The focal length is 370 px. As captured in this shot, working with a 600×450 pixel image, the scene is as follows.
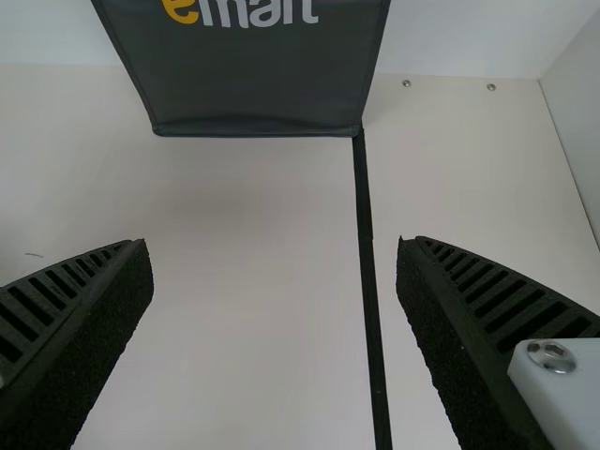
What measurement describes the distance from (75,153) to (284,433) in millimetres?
454

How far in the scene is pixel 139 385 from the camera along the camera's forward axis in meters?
0.389

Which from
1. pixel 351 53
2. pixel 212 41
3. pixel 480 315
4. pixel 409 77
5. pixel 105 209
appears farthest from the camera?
pixel 409 77

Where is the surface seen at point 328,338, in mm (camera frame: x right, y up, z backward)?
(32, -130, -418)

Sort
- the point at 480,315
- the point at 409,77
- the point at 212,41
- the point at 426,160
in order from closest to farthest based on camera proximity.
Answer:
the point at 480,315, the point at 212,41, the point at 426,160, the point at 409,77

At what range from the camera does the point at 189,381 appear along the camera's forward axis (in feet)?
1.289

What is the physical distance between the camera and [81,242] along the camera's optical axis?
17.91 inches

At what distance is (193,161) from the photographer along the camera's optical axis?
0.512 metres

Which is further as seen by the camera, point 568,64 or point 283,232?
point 568,64

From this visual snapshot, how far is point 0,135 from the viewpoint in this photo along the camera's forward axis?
519mm

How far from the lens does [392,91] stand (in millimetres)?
583

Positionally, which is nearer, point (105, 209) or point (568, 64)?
point (105, 209)

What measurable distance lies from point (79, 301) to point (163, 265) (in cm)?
38.4

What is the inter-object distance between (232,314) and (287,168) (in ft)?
0.691

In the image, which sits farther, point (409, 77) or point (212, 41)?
point (409, 77)

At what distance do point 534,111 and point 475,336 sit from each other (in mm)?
640

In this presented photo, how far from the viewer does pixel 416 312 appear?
9.9cm

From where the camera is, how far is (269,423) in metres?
0.380

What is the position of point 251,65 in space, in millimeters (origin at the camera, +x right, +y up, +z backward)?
(-55, 178, -410)

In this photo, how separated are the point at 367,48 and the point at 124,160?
13.86 inches

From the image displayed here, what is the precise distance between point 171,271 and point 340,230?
0.216 meters

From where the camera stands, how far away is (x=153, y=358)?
40.1 centimetres

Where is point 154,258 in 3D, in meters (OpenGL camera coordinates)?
(-0.179, -0.041, -0.450)
